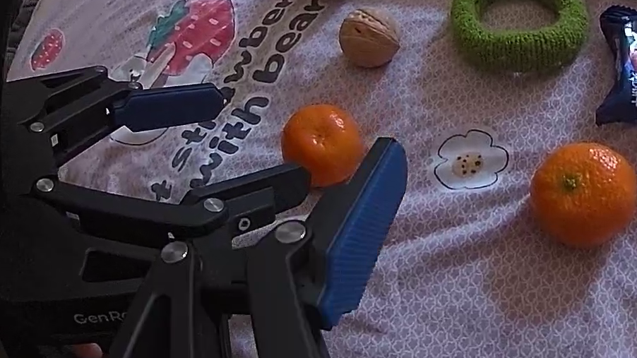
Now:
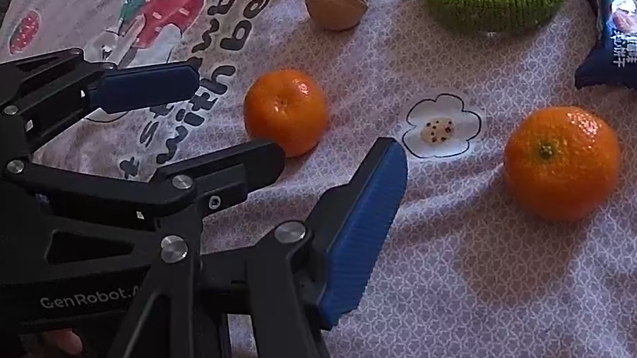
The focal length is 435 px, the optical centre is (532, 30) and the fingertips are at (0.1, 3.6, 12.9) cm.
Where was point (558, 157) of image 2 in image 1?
[581, 189]
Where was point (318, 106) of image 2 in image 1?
[353, 139]
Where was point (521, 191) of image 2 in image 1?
[546, 220]
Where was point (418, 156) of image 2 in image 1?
[449, 187]
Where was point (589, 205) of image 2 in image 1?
[608, 232]
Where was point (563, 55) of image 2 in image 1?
[584, 94]
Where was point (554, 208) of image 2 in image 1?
[576, 235]
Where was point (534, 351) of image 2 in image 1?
out of view
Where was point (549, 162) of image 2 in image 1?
[573, 193]
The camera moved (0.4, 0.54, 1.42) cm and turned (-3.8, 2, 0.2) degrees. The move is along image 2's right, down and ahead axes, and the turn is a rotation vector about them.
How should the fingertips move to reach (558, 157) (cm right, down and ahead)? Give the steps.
Same point in image 1: (581, 189)
Lens distortion: small
Corrected for the turn = (581, 189) rotated by (3.8, -2, -0.2) degrees = (565, 156)
Disparity in x = 565 - 558 = 7 px, too small to triangulate
Estimated depth: about 13.5 cm
Right of the camera: about 0.8 cm
Down from the camera: about 4.1 cm
Offset = (right, down, depth) - fingertips = (0.8, 4.1, 13.5) - (0.1, 3.6, 12.9) = (0.7, 0.5, 0.6) cm
Between the fingers? yes
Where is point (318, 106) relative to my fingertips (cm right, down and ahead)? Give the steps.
Same point in image 1: (353, 139)
Lens distortion: too large to triangulate
Estimated depth: about 16.6 cm
Right of the camera: about -9.1 cm
Down from the camera: about 3.2 cm
Offset = (right, down, depth) - fingertips = (-9.1, 3.2, 16.6) - (0.1, 3.6, 12.9) = (-9.2, -0.4, 3.7) cm
Between the fingers? no
